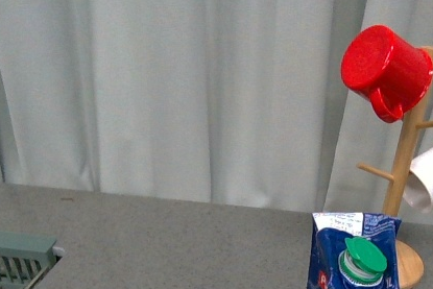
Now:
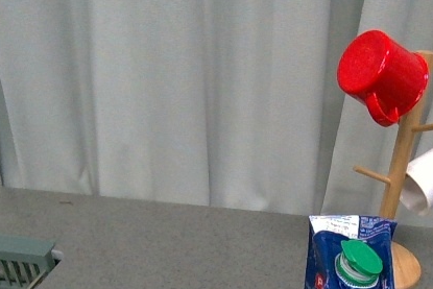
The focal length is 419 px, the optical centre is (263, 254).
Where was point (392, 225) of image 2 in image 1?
[397, 223]
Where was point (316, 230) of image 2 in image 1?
[320, 227]
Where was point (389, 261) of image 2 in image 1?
[394, 259]
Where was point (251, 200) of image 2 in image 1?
[253, 197]
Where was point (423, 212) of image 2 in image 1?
[426, 209]
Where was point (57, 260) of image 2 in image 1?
[59, 257]
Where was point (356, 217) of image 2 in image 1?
[360, 214]
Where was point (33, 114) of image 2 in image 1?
[35, 110]
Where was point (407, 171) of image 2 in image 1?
[410, 168]
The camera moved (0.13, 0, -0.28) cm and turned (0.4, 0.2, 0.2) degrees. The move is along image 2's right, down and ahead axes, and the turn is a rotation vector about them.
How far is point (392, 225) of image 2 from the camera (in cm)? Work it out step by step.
Same point in image 1: (397, 223)
Lens distortion: small
Corrected for the turn = (397, 223) rotated by (-0.4, -0.2, -0.2) degrees = (395, 226)
Shift in x = 395 - 392 = 3 px, too small to triangulate
Depth by eye ≈ 30.9 cm
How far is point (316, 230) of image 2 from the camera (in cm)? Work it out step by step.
Same point in image 1: (320, 227)
Lens distortion: small
Corrected for the turn = (320, 227) rotated by (-0.4, -0.2, -0.2) degrees = (318, 230)
Shift in x = 318 - 316 = 2 px, too small to triangulate
Depth by eye ≈ 30.4 cm
